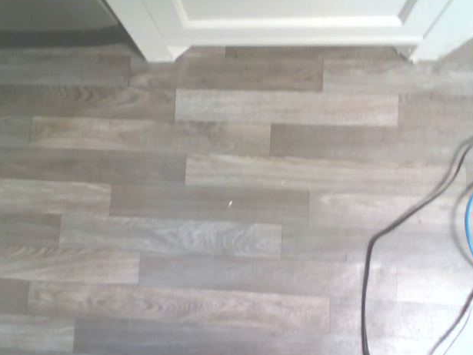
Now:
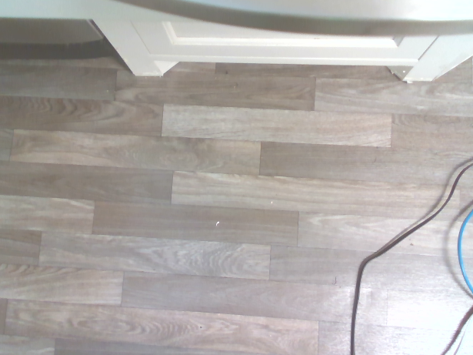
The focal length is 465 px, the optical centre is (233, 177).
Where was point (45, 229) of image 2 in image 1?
[64, 212]
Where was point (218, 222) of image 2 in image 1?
[230, 203]
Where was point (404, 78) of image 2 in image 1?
[409, 58]
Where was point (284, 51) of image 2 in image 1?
[293, 34]
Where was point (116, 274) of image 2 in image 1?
[133, 254]
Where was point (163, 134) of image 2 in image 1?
[176, 118]
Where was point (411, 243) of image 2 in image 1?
[419, 220]
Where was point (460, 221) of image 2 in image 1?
[466, 197]
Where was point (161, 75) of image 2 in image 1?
[172, 60]
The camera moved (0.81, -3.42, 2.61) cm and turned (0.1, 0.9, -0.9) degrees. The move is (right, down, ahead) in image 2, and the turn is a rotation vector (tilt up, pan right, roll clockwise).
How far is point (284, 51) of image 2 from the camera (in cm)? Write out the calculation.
Match in image 1: (293, 34)
Lens distortion: small
Corrected for the turn = (293, 34) rotated by (-0.1, -0.9, 0.9) degrees = (288, 36)
Parallax in y = 36 - 51 = -15 px
Pixels from centre = 36 - 177 = -141 px
Depth = (focal length * move down - pixels from centre * move ahead) / parallax = (465 * (-3.42) - (-141) * 2.61) / (-15) = (-1590.3 - (-368.01)) / (-15) = -1222.29 / (-15) = 81.5 cm
